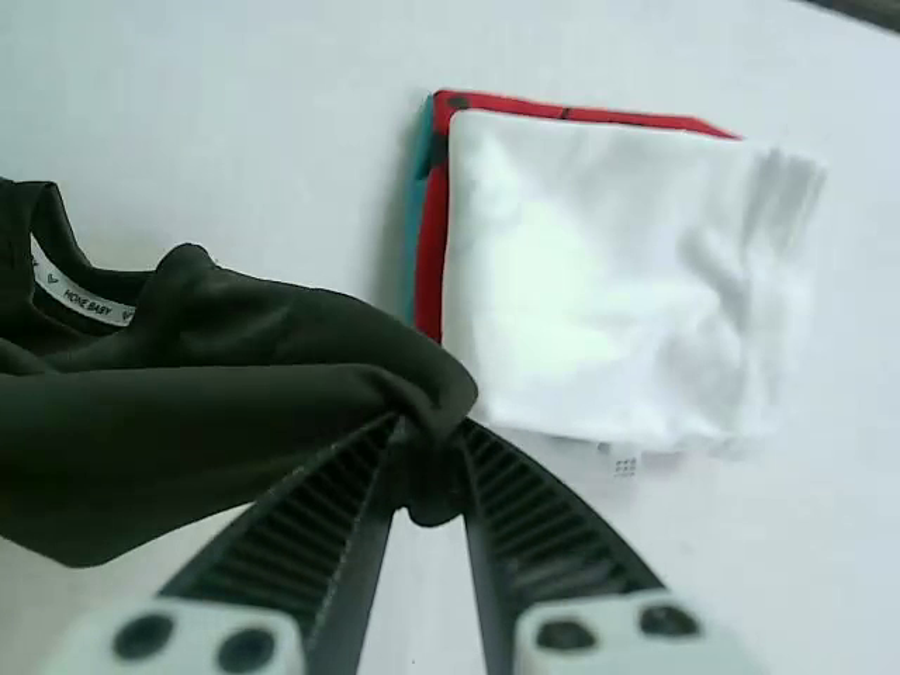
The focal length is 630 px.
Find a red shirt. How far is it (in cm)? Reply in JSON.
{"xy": [435, 239], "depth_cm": 26.6}
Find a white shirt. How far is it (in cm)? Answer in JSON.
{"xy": [619, 283], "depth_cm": 25.7}
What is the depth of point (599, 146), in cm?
26.7
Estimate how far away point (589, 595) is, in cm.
8.2
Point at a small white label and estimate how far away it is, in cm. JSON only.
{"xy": [79, 300], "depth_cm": 23.3}
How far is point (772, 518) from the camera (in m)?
0.316
